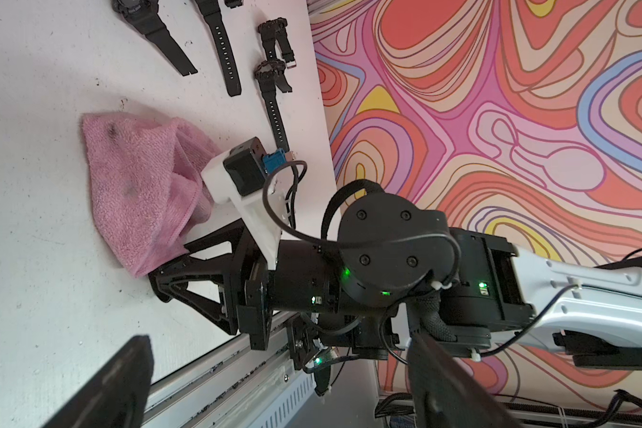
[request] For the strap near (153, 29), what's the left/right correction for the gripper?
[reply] left 12.7 cm
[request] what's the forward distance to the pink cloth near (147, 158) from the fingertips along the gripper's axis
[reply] ~18.5 cm
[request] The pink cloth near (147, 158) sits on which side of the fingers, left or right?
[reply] left
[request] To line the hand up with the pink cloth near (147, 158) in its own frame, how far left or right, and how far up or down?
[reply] left 11.0 cm and down 2.4 cm
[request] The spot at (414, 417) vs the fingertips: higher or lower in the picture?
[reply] lower
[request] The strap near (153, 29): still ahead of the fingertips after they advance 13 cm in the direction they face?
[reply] yes
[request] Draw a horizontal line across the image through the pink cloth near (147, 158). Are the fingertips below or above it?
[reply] below
